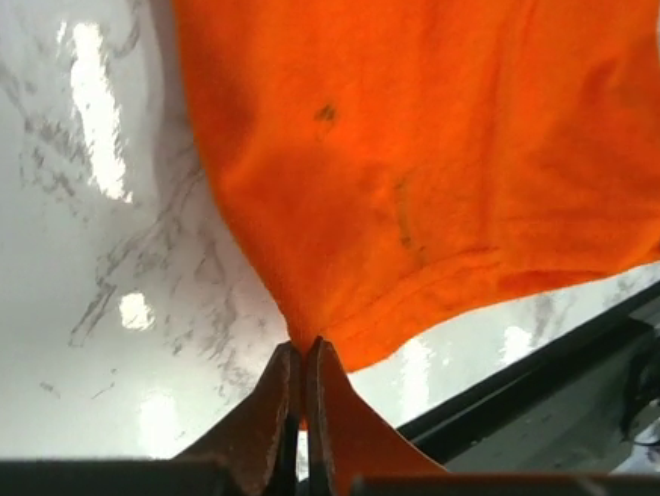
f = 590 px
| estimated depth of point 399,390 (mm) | 241 |
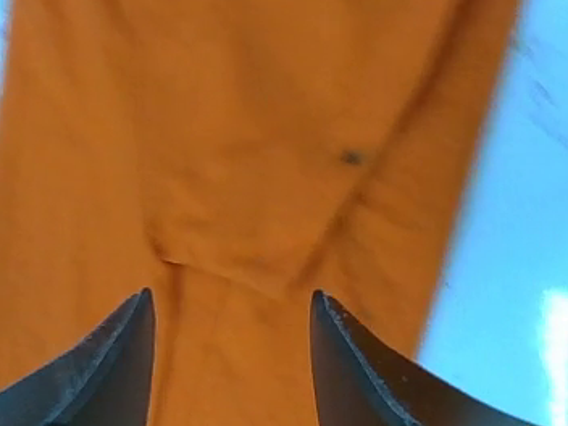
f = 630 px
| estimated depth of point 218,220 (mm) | 262 |
